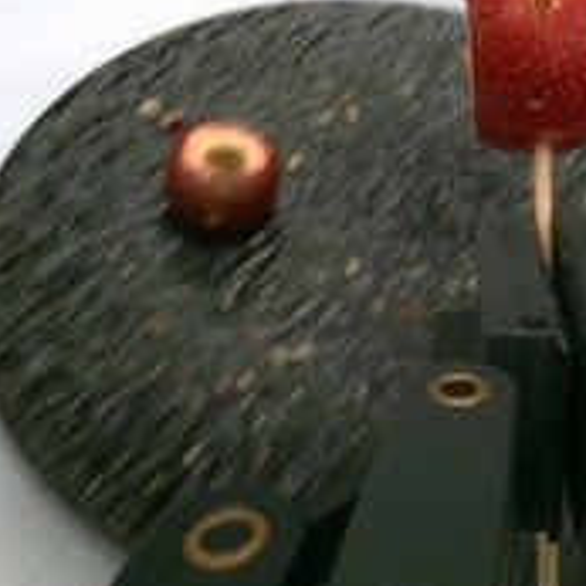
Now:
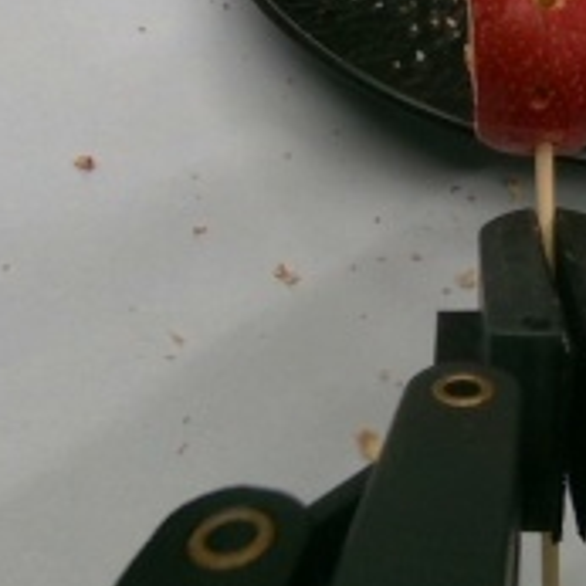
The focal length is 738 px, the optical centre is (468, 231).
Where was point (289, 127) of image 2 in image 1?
[36, 537]
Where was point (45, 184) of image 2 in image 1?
out of view
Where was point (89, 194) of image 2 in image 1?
out of view
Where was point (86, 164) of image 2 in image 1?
out of view
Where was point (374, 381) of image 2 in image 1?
out of view
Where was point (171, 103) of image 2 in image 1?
out of view
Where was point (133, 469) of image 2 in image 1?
out of view
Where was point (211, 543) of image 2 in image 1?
on the gripper
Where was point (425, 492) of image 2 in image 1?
on the gripper
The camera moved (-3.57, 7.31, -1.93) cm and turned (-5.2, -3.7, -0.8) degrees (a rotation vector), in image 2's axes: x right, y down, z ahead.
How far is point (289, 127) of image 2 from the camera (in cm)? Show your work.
Match in image 1: (36, 537)
Lens distortion: small
Corrected for the turn = (36, 537) rotated by (5.2, 3.7, 0.8) degrees = (107, 447)
Parallax in y = 447 - 127 = 320 px
Pixels from centre = 447 - 231 = 216 px
Depth = (focal length * move down - pixels from centre * move ahead) / parallax = (738 * 7.31 - 216 * (-1.93)) / 320 = (5394.78 - (-416.88)) / 320 = 5811.66 / 320 = 18.2 cm
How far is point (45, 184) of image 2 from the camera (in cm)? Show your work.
Match in image 1: out of view, so can't triangulate
Estimated depth: about 15.9 cm
